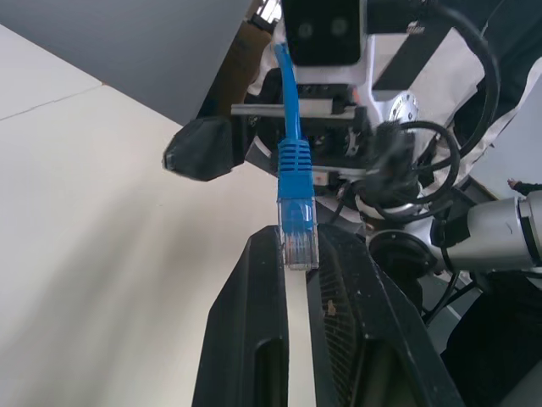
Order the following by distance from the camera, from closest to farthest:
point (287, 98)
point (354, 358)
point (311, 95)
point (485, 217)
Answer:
1. point (354, 358)
2. point (287, 98)
3. point (311, 95)
4. point (485, 217)

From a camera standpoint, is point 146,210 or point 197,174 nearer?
point 197,174

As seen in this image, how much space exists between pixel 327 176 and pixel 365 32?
71 mm

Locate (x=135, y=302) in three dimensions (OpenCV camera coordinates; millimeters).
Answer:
(-113, 82, 278)

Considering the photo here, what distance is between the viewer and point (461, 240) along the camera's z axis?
0.321 m

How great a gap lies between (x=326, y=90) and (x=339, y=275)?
12.4 cm

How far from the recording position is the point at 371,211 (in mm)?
320

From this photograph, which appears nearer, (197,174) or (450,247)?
(197,174)

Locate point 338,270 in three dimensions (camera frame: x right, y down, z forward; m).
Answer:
(0.015, 0.014, 0.073)

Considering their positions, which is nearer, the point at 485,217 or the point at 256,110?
the point at 256,110

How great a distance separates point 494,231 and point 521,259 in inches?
1.24

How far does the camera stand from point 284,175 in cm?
10.3

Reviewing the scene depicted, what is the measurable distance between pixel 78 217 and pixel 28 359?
5.60 inches

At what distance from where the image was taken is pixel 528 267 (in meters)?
0.301

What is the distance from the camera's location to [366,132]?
0.172 meters

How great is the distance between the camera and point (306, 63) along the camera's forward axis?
16.6 centimetres

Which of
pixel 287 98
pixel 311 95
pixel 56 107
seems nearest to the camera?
pixel 287 98

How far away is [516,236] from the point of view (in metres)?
0.292

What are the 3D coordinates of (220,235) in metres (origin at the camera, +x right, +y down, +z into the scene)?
(-0.063, 0.038, 0.415)

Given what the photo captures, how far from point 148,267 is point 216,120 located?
20.6 centimetres

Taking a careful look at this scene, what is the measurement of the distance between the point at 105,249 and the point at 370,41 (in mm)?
273

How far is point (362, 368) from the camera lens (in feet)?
0.201

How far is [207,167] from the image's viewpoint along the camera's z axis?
0.497 feet
